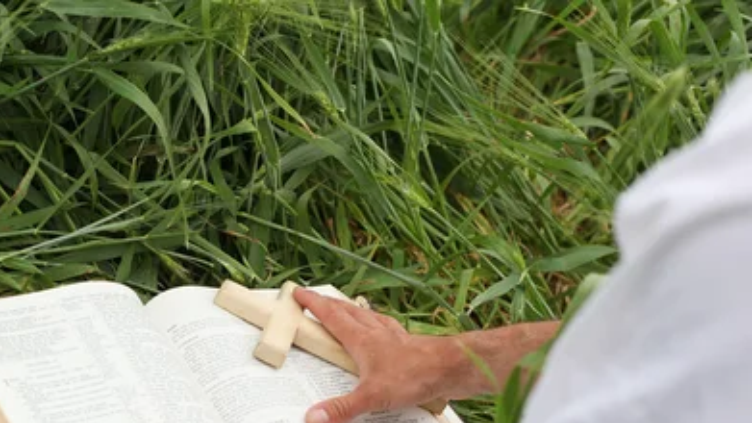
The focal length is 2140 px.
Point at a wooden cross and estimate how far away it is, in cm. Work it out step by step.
Location: (289, 329)
Opposite edges: (220, 291), (439, 412)
Apparent size = √((439 - 220)² + (412 - 291)²) = 250 px
Actual size ≈ 19.0 cm
Distance from the camera = focal length × actual size / apparent size = 2140 × 19.0 / 250 = 162.6 cm
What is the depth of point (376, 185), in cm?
180.2
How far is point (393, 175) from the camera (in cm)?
179.0
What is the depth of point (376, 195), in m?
1.808
